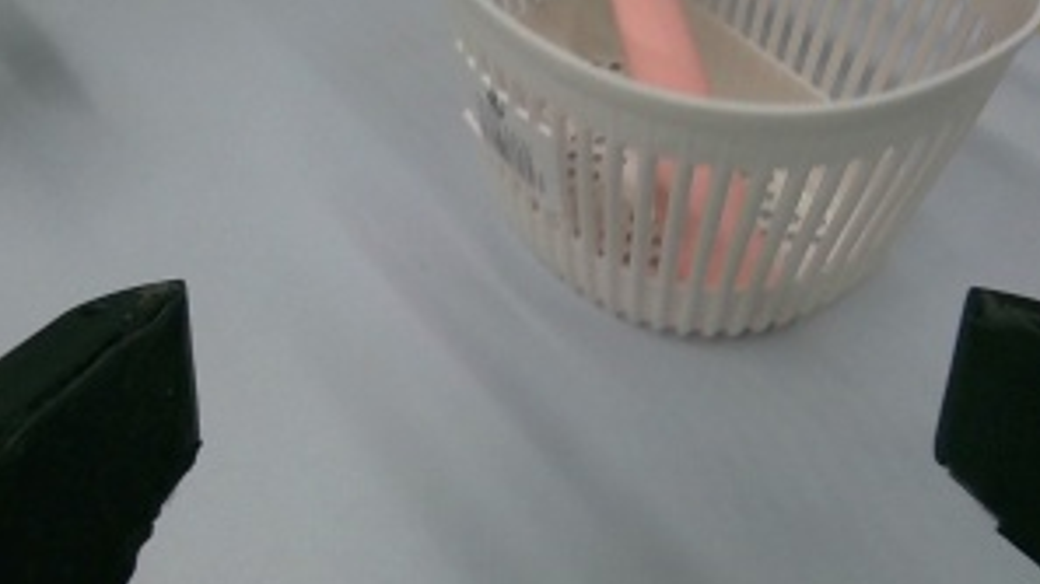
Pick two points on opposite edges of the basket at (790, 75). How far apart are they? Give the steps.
Physical size ≈ 12.6 cm
Endpoints: (470, 110), (1013, 51)
Apparent size = √((1013 − 470)² + (110 − 51)²) = 546 px
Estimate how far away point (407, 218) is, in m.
0.271
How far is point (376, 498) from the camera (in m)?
0.212
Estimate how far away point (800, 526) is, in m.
0.196
